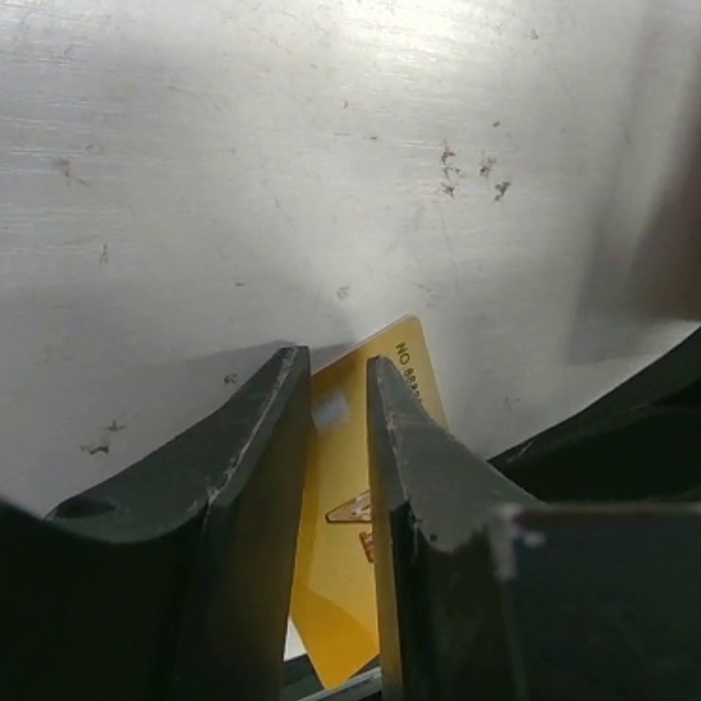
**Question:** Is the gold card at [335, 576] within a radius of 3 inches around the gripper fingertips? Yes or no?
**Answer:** Yes

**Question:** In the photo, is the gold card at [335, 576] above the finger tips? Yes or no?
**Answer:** No

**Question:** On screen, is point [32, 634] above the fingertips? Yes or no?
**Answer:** No

